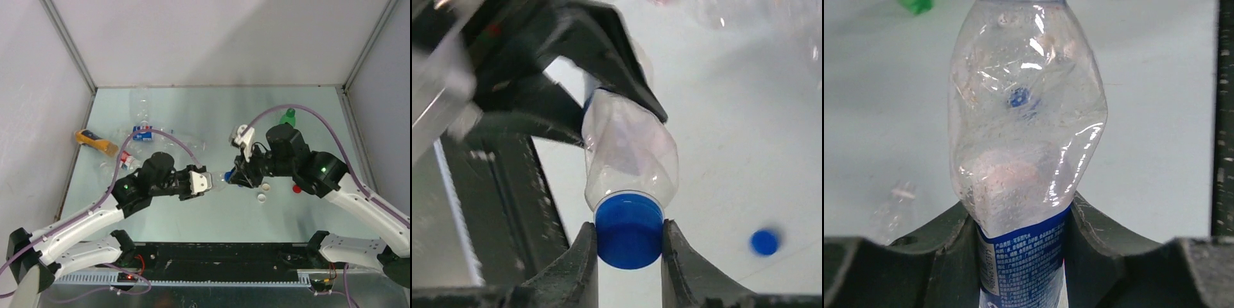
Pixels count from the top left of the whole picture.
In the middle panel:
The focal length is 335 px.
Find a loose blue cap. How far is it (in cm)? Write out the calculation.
Pixel: (764, 242)
Edges: (764, 228), (764, 256)
Size in pixels = 256 - 228 = 28 px
True size ≈ 3.2 cm
Depth = focal length * true size / size in pixels = 335 * 3.2 / 28 = 38.3 cm
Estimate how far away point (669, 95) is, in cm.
43.1
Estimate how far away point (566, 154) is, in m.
0.44
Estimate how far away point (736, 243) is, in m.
0.39
